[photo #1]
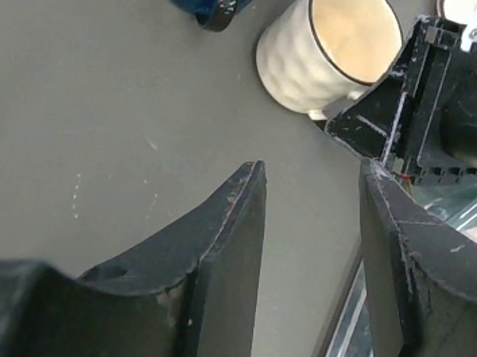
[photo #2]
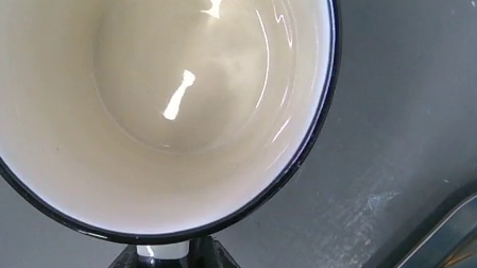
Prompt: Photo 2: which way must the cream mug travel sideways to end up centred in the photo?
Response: right

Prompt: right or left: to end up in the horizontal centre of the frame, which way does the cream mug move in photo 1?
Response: left

